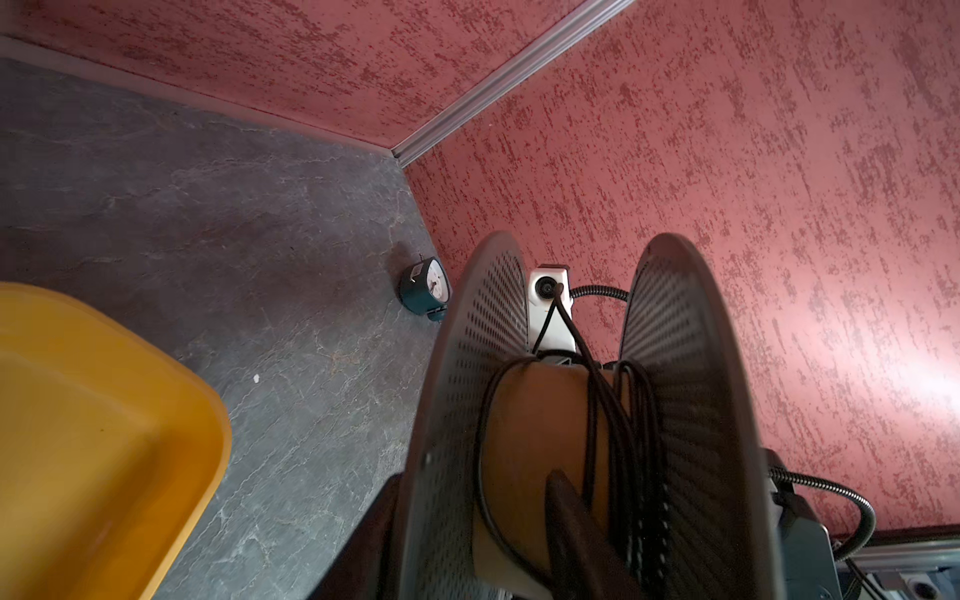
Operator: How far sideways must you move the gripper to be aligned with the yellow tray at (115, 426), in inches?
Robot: Laterally, the yellow tray at (115, 426) lies away from the gripper tips by 9.7 inches left.
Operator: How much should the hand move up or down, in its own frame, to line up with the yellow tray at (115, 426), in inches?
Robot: The TCP, moving up or down in the end effector's frame to center on the yellow tray at (115, 426), needs to go 3.6 inches down.
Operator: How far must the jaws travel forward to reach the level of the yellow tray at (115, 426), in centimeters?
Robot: For the fingertips to be even with the yellow tray at (115, 426), the arm must advance 11.2 centimeters.
